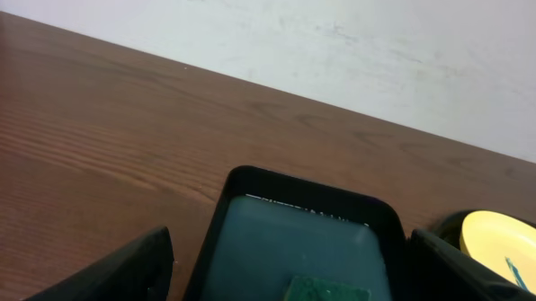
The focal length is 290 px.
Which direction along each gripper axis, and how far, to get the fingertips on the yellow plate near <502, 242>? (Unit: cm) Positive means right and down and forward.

27.8, 21.4, 20.9

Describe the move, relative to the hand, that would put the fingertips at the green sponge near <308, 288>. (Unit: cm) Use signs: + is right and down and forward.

1.6, 13.0, 8.0

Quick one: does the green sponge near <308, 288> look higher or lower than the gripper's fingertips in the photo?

Lower

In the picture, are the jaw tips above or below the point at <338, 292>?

Above

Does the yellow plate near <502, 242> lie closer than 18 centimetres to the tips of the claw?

No

